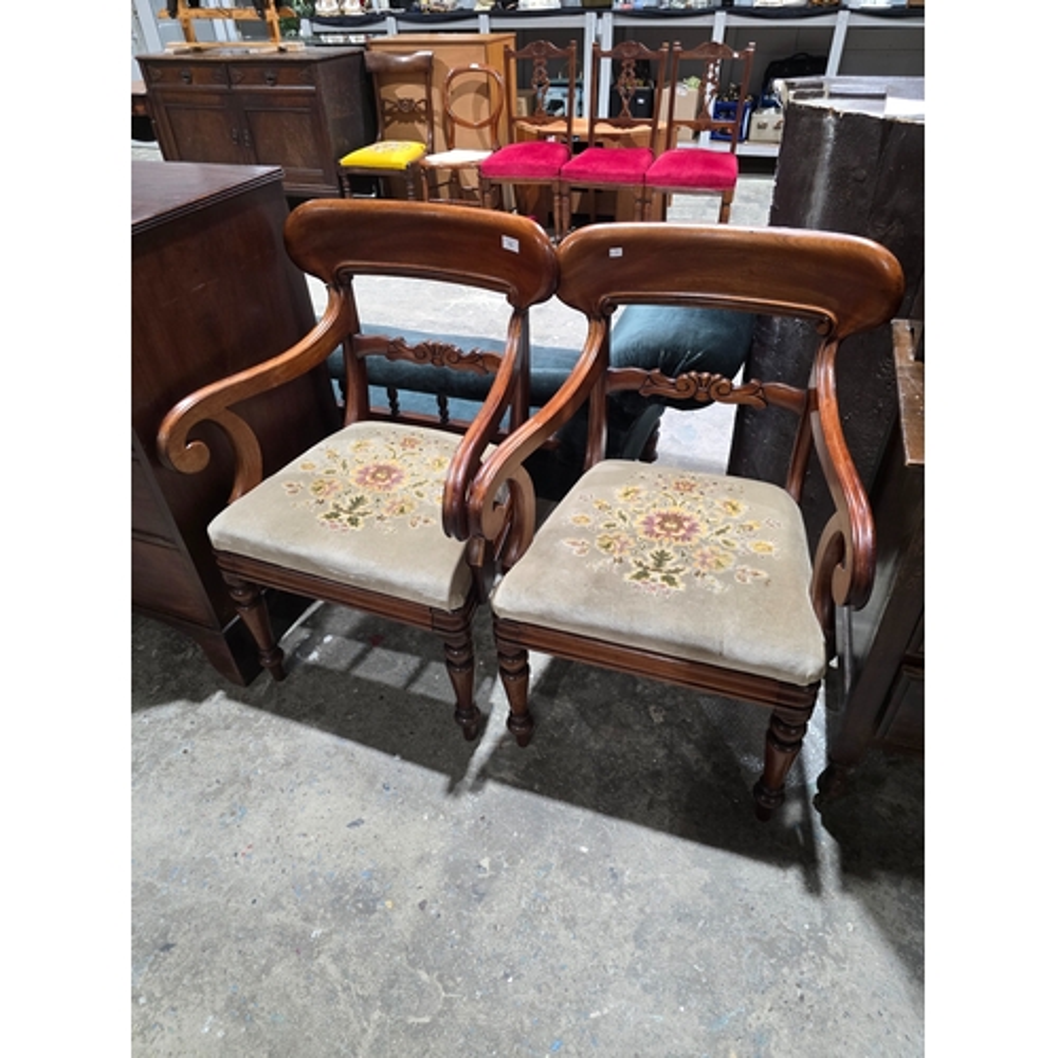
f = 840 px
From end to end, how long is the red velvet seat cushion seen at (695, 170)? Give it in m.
0.39 meters

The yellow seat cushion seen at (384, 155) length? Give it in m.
0.44 meters

